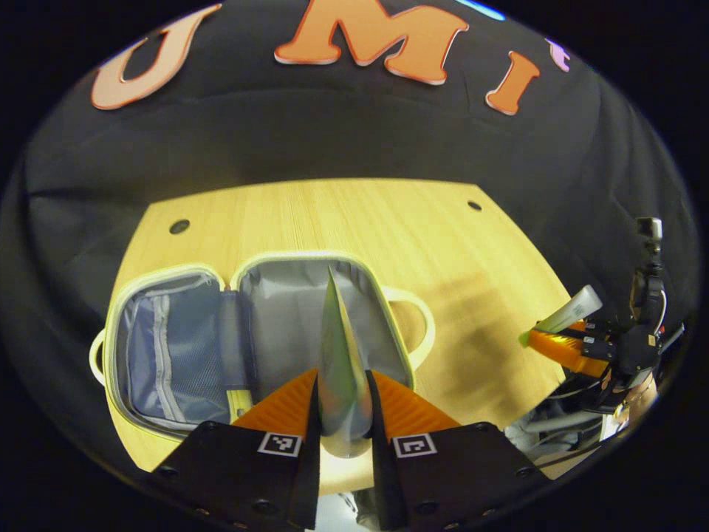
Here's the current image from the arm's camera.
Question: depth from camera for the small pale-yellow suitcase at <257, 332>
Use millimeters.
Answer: 344

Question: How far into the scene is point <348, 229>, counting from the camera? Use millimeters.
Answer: 551

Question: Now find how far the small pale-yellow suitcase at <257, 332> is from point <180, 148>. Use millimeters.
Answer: 512

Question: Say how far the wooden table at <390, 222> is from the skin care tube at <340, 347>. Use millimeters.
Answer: 529

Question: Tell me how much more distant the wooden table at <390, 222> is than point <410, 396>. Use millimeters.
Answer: 492

